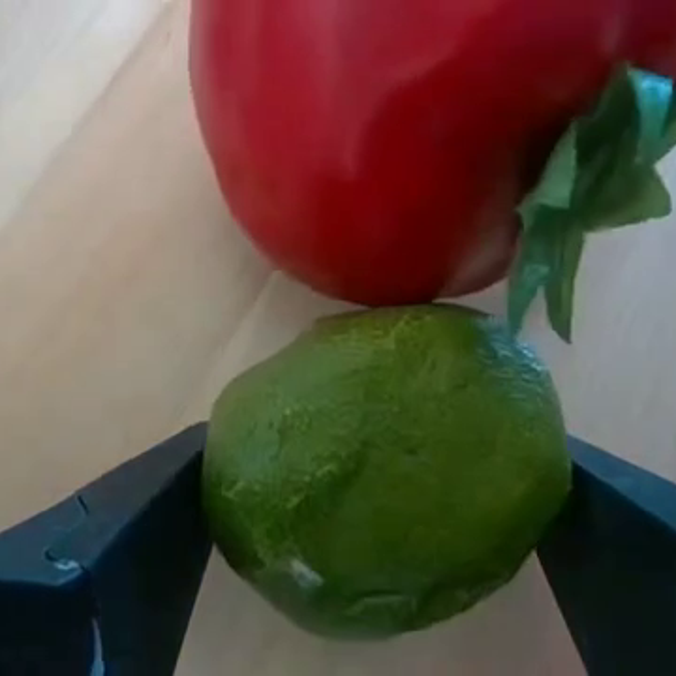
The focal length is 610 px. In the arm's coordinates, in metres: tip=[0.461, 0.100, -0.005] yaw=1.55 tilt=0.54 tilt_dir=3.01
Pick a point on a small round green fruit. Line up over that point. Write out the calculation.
Small round green fruit: pixel (384, 470)
Where the gripper would land: (373, 450)
Gap right in the picture ≈ -0.005 m
Gap up in the picture ≈ -0.002 m
Picture right, in the arm's axes = (cos(yaw), sin(yaw)) = (cos(1.55), sin(1.55)) = (0.021, 1.000)
Picture up, in the arm's axes = (-sin(yaw), cos(yaw)) = (-1.000, 0.021)
Move = gap right × picture right + gap up × picture up = -0.005 × (0.021, 1.000) + (-0.002) × (-1.000, 0.021) = (0.002, -0.005) m
New position = tip + move = (0.461, 0.100) + (0.002, -0.005) = (0.463, 0.095) m
Length of the move = √(0.002² + (-0.005)²) = 0.005 m
Lined up already (within 0.02 m)? 0.005 < 0.02, so yes
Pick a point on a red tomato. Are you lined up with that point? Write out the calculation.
Red tomato: pixel (444, 134)
Where the gripper would land: (373, 450)
Gap right in the picture ≈ 0.000 m
Gap up in the picture ≈ 0.034 m
Picture right, in the arm's axes = (cos(yaw), sin(yaw)) = (cos(1.55), sin(1.55)) = (0.021, 1.000)
Picture up, in the arm's axes = (-sin(yaw), cos(yaw)) = (-1.000, 0.021)
Move = gap right × picture right + gap up × picture up = 0.000 × (0.021, 1.000) + 0.034 × (-1.000, 0.021) = (-0.034, 0.001) m
New position = tip + move = (0.461, 0.100) + (-0.034, 0.001) = (0.427, 0.101) m
Length of the move = √((-0.034)² + 0.001²) = 0.034 m
Lined up (within 0.02 m)? 0.034 ≥ 0.02, so no
